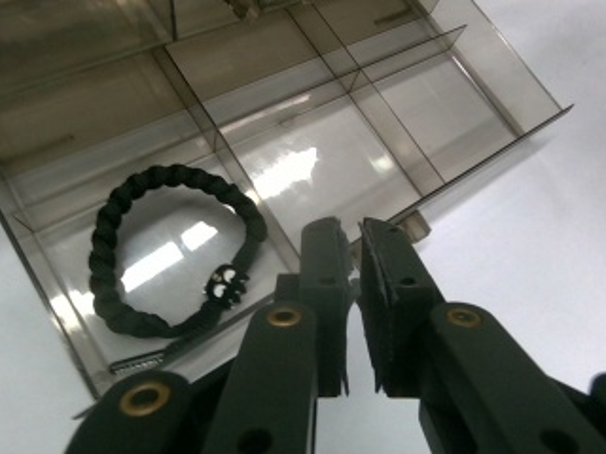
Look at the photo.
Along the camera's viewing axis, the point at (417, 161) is 19.5 centimetres out.
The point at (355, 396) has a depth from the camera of 15.1 centimetres.
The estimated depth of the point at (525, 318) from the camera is 17.9 centimetres.
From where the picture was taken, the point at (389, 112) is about 20.2 centimetres away.
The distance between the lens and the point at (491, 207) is 19.6 centimetres.
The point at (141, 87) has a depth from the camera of 17.6 centimetres.
